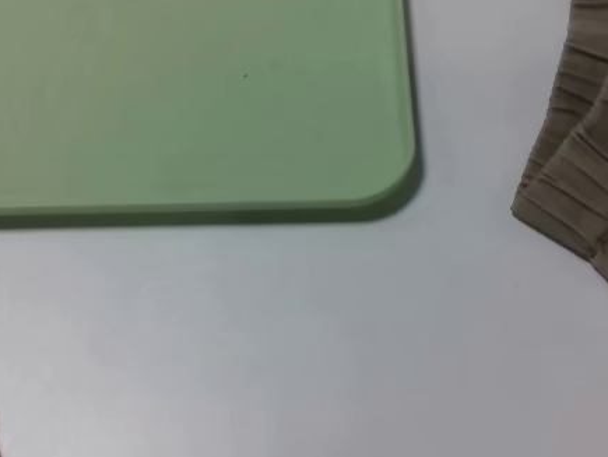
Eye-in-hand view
Query: Compute the depth of the tray at (153,42) in camera coordinates. I need it in mm. Digits only.
Result: 462
Query: How far from the camera would you say the spot at pixel (351,192) is (mm)? Digits only.
Result: 410
Query: For the log: distance between the spot at pixel (536,432) and the tray at (153,42) (mm)? Digits only.
Result: 279
Query: Tell me how far into the scene the spot at pixel (464,150) sits, measured from the camera. I need it in mm. Digits only.
Result: 428
Query: Measure the spot at pixel (101,362) to the spot at pixel (18,337), straight line. I need it in mm. Digits only.
Result: 40
